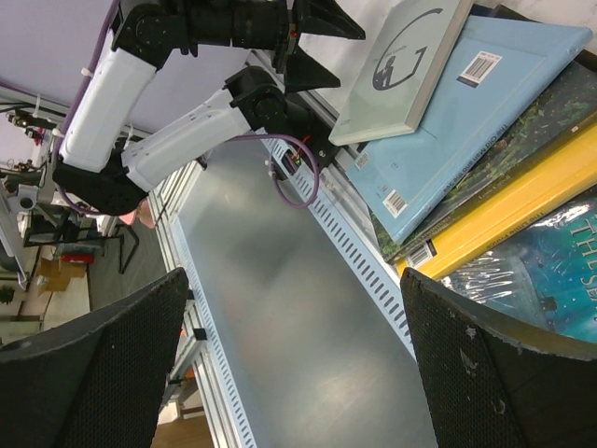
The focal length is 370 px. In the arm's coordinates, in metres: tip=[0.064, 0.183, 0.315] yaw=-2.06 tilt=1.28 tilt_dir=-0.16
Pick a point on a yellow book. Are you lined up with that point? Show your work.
Yellow book: at (566, 173)
Spot straight below the gripper: (512, 298)
Offset right in the picture ≈ 0.063 m
Offset up in the picture ≈ 0.087 m
Picture right, in the arm's axes = (cos(yaw), sin(yaw)) = (cos(-2.06), sin(-2.06)) = (-0.470, -0.883)
Picture up, in the arm's axes = (-sin(yaw), cos(yaw)) = (0.883, -0.470)
Move = offset right * picture right + offset up * picture up = 0.063 * (-0.470, -0.883) + 0.087 * (0.883, -0.470) = (0.047, -0.097) m
Goal = tip + move = (0.064, 0.183) + (0.047, -0.097) = (0.111, 0.086) m
Length of the move = sqrt(0.047^2 + (-0.097)^2) = 0.108 m
Lined up (within 0.02 m)? 0.108 >= 0.02, so no
